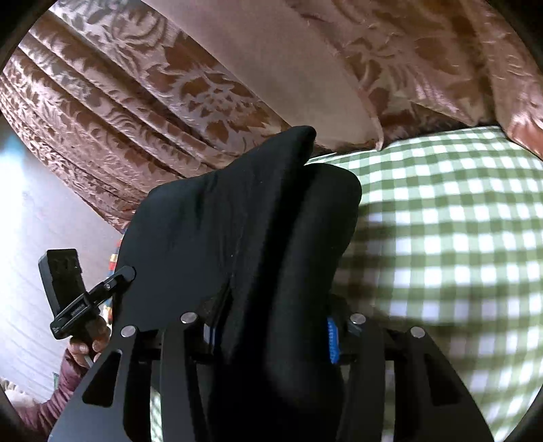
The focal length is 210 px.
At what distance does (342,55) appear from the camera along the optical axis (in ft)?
0.451

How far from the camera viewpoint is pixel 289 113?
0.728 ft

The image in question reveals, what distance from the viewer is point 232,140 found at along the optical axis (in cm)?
30.6

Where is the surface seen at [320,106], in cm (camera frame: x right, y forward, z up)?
(5.7, 20.4, 13.7)

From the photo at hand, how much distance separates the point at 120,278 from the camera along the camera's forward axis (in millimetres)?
184

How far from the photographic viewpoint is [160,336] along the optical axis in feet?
0.242

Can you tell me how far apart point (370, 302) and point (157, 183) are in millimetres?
502

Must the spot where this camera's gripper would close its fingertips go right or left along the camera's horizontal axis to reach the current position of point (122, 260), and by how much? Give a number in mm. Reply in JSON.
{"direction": "left", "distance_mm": 187}

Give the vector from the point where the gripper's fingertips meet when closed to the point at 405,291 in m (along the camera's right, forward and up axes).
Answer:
(0.112, 0.015, -0.017)

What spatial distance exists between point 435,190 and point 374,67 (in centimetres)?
14.0

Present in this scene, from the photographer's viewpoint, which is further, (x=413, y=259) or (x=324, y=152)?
(x=324, y=152)

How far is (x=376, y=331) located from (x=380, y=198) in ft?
0.559

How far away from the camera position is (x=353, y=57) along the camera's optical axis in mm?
138

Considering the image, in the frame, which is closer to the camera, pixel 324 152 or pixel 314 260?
pixel 314 260

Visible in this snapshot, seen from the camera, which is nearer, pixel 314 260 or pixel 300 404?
pixel 300 404

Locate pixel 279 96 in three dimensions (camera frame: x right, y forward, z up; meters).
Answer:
(0.009, 0.197, 0.145)

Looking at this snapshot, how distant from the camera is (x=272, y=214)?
10.1 centimetres

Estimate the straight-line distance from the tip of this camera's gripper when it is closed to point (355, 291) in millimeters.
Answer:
91

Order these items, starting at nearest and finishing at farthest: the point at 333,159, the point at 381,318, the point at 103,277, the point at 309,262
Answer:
the point at 309,262
the point at 381,318
the point at 333,159
the point at 103,277

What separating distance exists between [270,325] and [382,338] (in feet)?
0.157

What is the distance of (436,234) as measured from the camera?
0.145 meters

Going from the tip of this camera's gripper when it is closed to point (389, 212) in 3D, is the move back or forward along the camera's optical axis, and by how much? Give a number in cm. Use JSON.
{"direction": "forward", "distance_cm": 5.8}

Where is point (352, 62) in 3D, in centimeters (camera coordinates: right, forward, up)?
(7.9, 14.4, 16.1)

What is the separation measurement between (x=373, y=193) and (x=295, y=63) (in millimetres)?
160

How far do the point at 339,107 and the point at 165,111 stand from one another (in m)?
0.243

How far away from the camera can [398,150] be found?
0.691 feet

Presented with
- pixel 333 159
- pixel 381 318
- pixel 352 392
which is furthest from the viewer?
pixel 333 159
